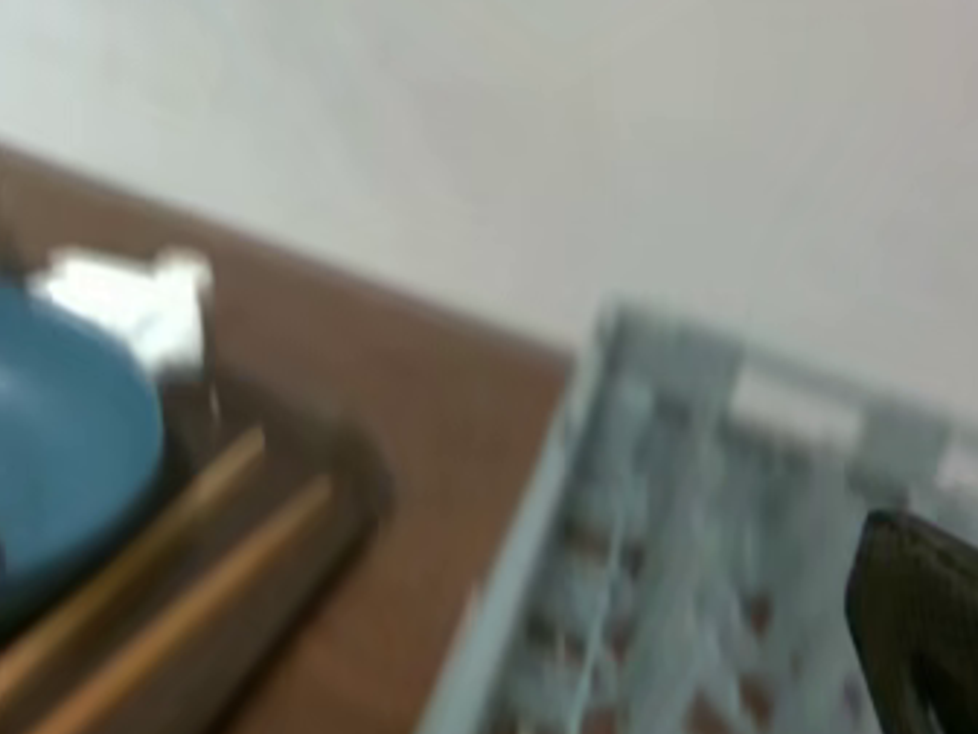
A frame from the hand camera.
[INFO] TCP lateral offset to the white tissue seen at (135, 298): 12.5 cm left
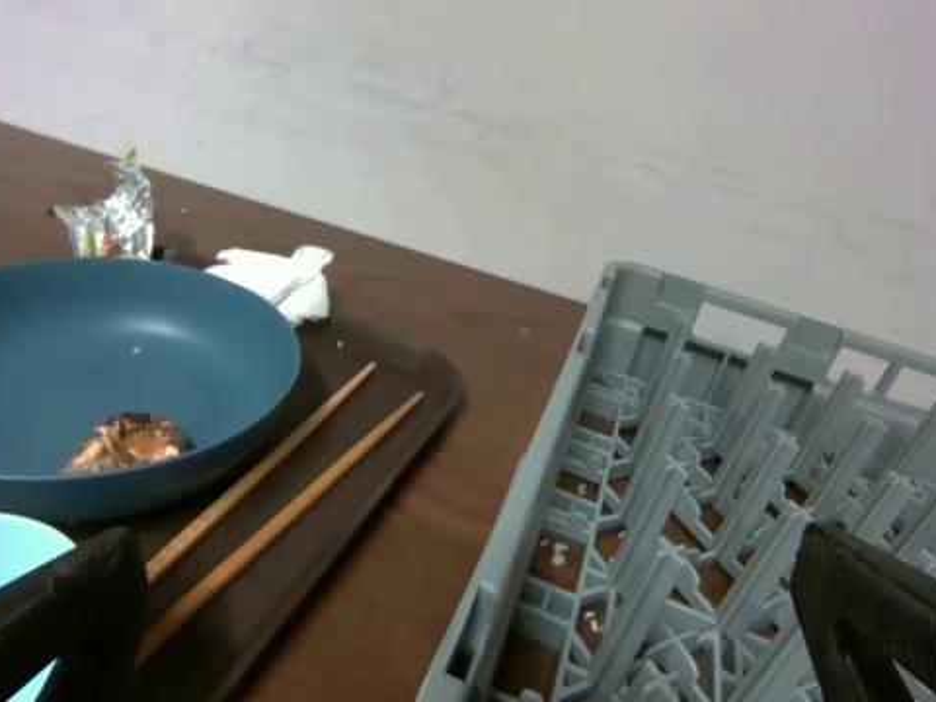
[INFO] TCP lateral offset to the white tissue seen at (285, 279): 14.0 cm left
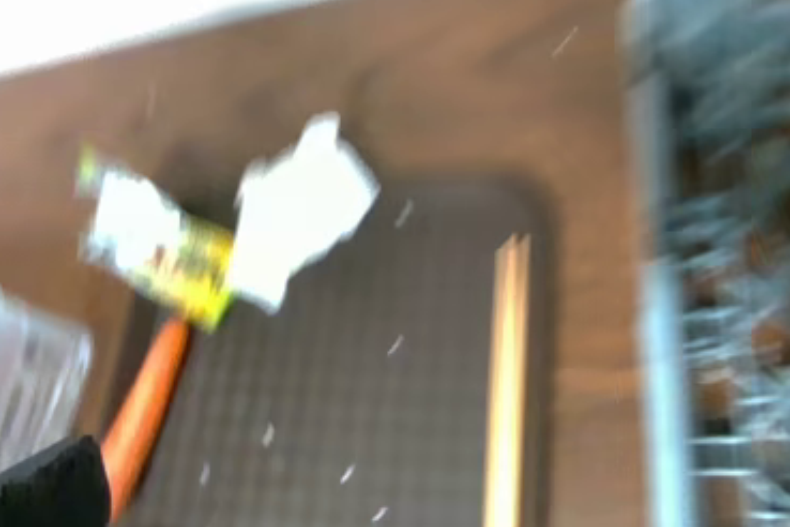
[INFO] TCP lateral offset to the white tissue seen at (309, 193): 11.2 cm left
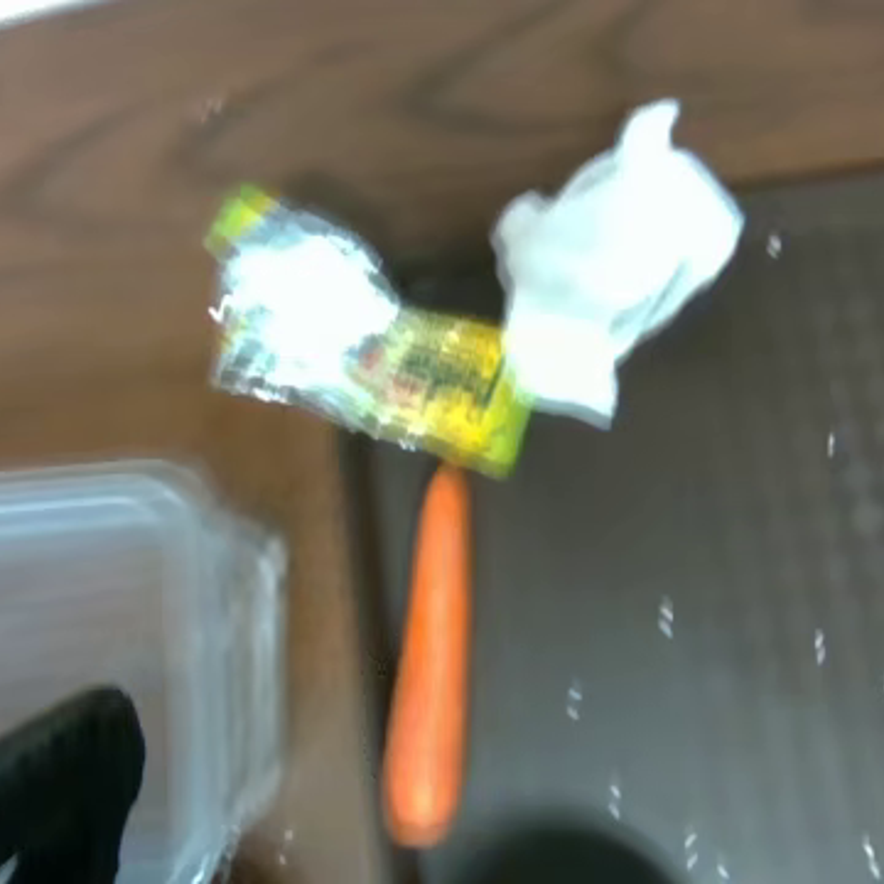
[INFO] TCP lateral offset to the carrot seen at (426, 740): 3.4 cm left
